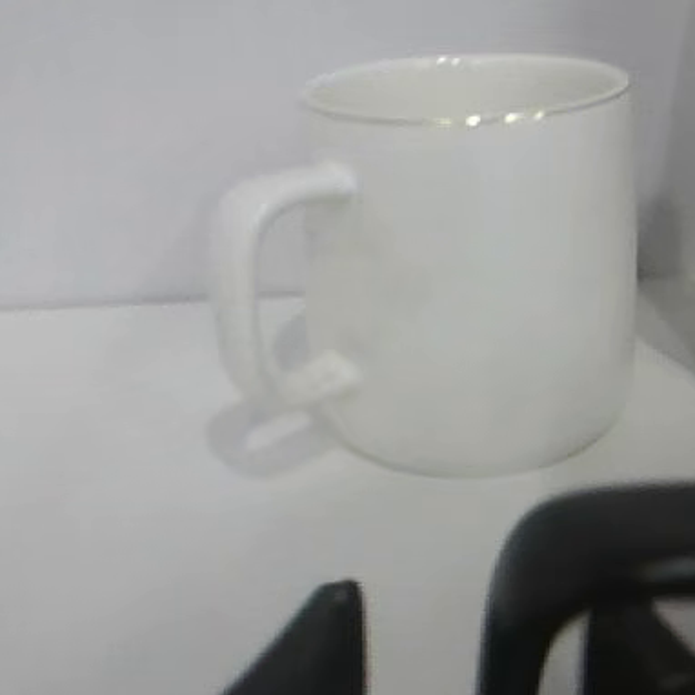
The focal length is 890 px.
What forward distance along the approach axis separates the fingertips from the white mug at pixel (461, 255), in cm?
9.8cm
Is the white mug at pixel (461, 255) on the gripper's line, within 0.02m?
no
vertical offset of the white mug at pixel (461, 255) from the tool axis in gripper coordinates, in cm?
3.2cm up
